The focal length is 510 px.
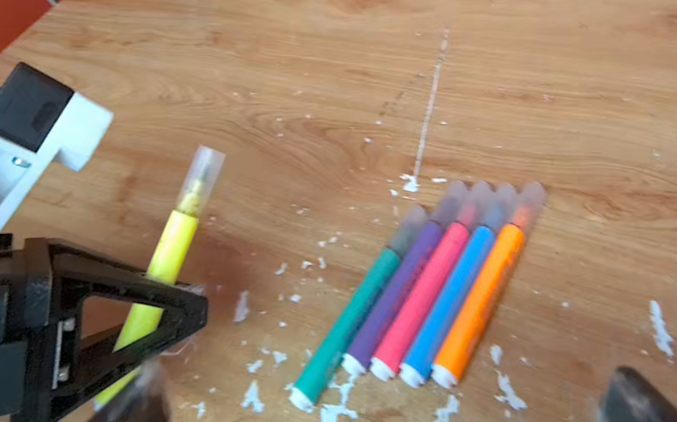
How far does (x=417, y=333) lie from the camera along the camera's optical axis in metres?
0.312

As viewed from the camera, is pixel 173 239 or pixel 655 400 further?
pixel 173 239

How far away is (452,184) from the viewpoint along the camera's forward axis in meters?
0.358

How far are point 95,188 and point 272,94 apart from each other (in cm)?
16.7

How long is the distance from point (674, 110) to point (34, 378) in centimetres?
40.7

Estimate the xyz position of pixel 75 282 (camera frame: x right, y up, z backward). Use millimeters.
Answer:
(-118, -27, -255)

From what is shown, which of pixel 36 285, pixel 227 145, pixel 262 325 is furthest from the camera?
pixel 227 145

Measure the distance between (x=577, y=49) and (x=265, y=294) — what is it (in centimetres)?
30.7

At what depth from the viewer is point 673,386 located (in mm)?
270

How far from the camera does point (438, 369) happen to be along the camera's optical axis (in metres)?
0.297

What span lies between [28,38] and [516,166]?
0.611 m

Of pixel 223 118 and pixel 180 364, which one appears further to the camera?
pixel 223 118

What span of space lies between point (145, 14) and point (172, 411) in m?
0.445

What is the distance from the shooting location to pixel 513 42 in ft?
1.388

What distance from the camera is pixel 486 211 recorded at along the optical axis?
1.103 ft

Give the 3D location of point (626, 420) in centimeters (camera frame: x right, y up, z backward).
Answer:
(4.9, -3.2, -9.0)

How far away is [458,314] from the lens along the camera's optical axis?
31.0 centimetres

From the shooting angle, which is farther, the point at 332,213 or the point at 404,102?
the point at 404,102

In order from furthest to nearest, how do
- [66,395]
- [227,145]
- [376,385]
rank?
[227,145]
[376,385]
[66,395]

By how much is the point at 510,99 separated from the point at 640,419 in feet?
1.114

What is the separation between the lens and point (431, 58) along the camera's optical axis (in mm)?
440

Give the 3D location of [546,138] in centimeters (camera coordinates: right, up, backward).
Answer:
(15.5, 5.1, -36.5)

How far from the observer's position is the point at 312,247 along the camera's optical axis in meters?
0.374
